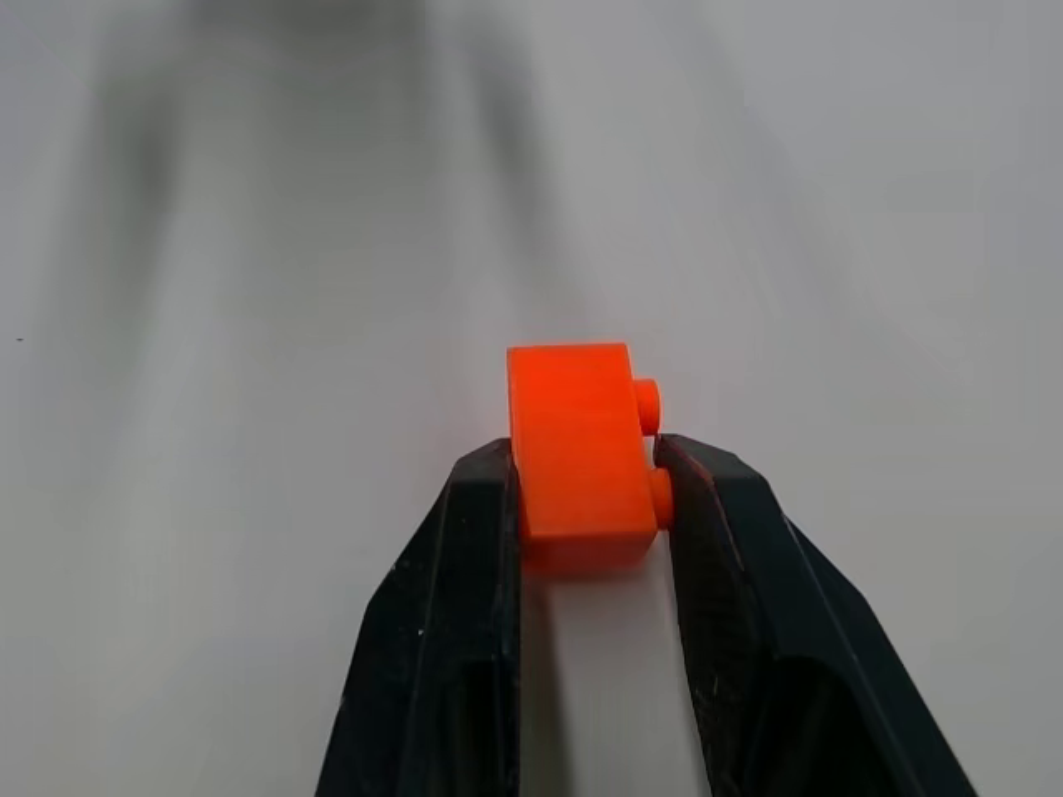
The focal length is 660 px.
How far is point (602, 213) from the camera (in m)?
0.148
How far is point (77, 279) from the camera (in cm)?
13.1
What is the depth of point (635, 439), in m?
0.088
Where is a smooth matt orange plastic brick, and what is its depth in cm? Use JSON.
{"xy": [578, 449], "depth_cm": 8.7}
